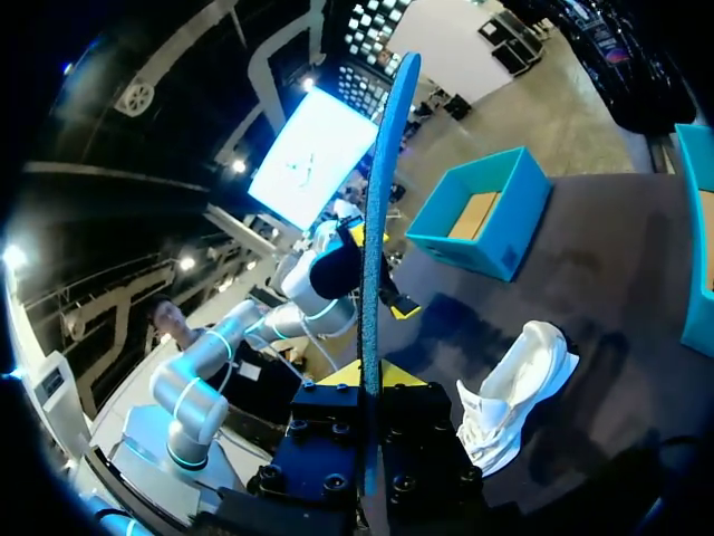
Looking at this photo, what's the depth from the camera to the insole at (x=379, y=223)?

~0.08 m.

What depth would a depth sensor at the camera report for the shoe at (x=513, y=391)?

~0.29 m.

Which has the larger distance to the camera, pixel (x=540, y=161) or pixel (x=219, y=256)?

Pixel (x=219, y=256).

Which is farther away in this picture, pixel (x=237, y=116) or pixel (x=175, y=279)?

Pixel (x=175, y=279).

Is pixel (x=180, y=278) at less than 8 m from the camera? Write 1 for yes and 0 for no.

1

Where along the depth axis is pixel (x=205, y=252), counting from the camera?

~5.40 m.

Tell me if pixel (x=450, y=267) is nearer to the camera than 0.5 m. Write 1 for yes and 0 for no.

0

